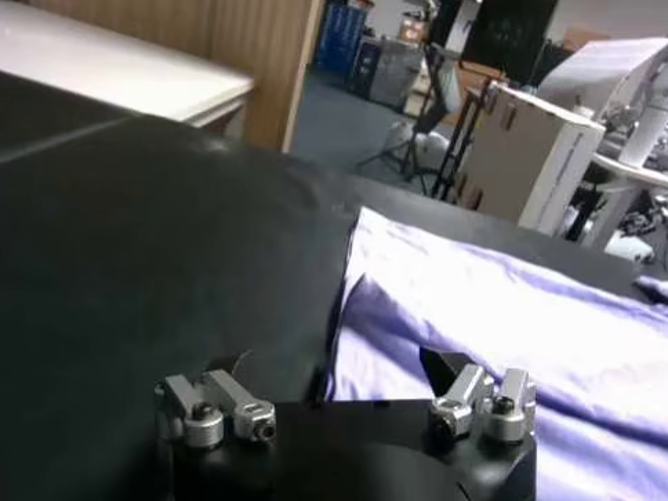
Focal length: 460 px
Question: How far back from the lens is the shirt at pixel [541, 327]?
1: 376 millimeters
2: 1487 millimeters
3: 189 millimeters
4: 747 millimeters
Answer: 1

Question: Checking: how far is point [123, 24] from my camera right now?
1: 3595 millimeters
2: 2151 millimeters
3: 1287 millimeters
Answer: 3

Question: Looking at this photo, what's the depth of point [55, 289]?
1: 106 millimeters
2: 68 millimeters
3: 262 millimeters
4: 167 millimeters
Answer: 3

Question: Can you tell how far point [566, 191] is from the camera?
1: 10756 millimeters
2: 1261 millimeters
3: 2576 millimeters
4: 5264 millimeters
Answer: 2

